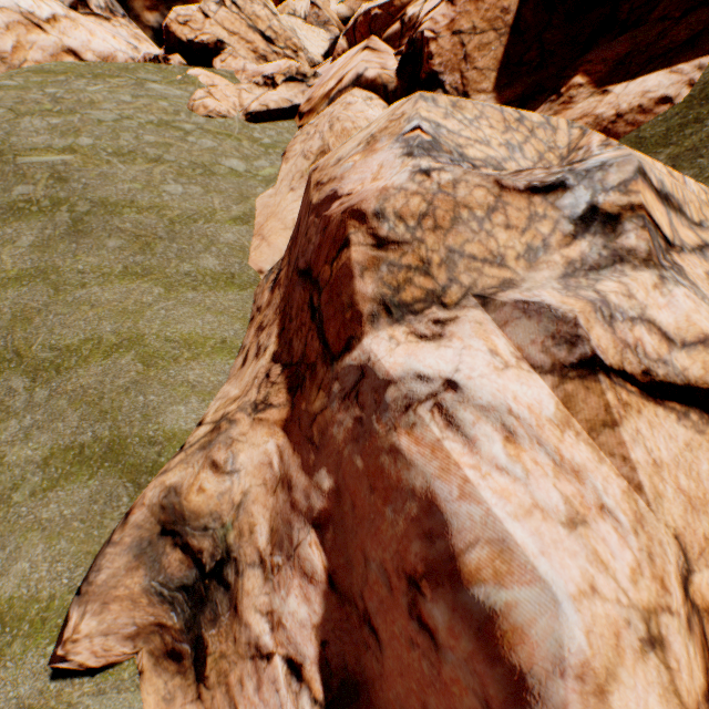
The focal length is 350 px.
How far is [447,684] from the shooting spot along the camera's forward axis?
286 centimetres

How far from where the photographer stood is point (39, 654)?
6.61m

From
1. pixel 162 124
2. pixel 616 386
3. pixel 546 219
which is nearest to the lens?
pixel 616 386

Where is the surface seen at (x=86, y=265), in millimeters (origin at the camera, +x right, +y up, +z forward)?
(-8879, 2960, 11766)

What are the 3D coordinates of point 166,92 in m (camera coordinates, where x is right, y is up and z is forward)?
(-9.92, 13.83, 18.72)

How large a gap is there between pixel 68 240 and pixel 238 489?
1141 centimetres

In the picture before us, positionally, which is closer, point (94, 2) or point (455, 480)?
point (455, 480)

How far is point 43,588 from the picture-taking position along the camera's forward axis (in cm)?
721

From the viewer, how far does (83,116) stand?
50.9 feet

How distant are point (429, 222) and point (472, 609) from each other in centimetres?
408

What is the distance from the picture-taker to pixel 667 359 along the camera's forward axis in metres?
3.47

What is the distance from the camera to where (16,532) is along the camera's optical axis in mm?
7762

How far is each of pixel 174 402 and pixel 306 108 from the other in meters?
17.2

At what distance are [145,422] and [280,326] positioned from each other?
431cm

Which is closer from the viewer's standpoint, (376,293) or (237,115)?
(376,293)

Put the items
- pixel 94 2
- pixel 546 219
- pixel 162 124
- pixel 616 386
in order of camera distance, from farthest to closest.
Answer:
pixel 94 2 → pixel 162 124 → pixel 546 219 → pixel 616 386

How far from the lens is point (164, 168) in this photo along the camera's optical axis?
14.4 m

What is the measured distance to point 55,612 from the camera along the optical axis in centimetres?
699

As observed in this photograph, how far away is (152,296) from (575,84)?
15417 mm

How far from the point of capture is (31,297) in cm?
1095

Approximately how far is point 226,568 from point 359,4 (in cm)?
3957

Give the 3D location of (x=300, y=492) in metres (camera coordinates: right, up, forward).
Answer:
(-0.82, -2.11, 5.42)

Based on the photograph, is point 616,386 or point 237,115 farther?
point 237,115
